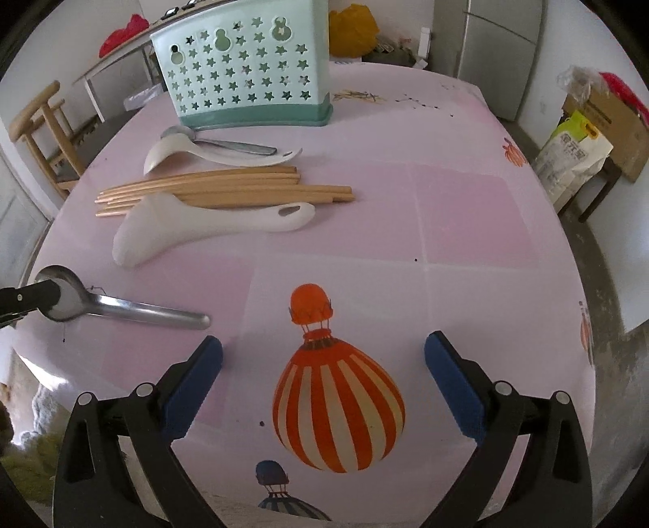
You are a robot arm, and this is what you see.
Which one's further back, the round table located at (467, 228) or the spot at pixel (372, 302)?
round table located at (467, 228)
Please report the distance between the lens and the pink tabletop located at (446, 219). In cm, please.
15.3
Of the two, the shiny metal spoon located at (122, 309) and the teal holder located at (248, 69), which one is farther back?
teal holder
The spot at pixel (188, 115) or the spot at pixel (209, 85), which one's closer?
spot at pixel (209, 85)
